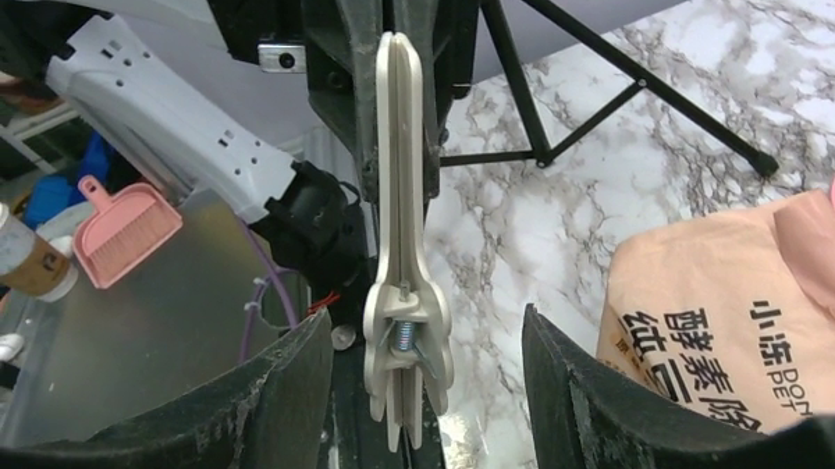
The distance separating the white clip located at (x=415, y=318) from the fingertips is 0.8cm.
